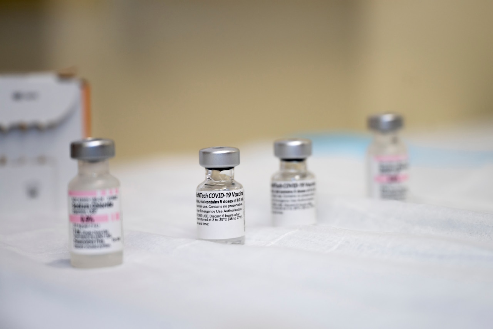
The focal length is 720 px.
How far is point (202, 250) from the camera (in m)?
0.222
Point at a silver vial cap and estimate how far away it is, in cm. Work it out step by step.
Position in the image: (92, 149)
Opposite edges: (70, 150), (114, 148)
Span in the image = sqrt((114 - 70)**2 + (150 - 148)**2) = 44 px
Physical span ~ 1.3 cm
Distance from the camera = focal length * physical span / span in the image = 720 * 1.3 / 44 = 21.3 cm
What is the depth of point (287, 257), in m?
0.210
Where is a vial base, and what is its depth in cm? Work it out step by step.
Position in the image: (96, 260)
Opposite edges: (70, 261), (123, 258)
Span in the image = sqrt((123 - 70)**2 + (261 - 258)**2) = 53 px
Physical span ~ 1.6 cm
Distance from the camera = focal length * physical span / span in the image = 720 * 1.6 / 53 = 21.7 cm
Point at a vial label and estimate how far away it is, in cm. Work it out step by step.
Position in the image: (95, 221)
Opposite edges: (93, 190), (97, 253)
Span in the image = sqrt((97 - 93)**2 + (253 - 190)**2) = 63 px
Physical span ~ 1.9 cm
Distance from the camera = focal length * physical span / span in the image = 720 * 1.9 / 63 = 21.7 cm
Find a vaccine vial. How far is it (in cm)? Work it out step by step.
Position in the image: (94, 206)
Opposite edges: (92, 138), (96, 267)
Span in the image = sqrt((96 - 92)**2 + (267 - 138)**2) = 129 px
Physical span ~ 3.9 cm
Distance from the camera = focal length * physical span / span in the image = 720 * 3.9 / 129 = 21.8 cm
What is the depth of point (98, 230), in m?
0.214
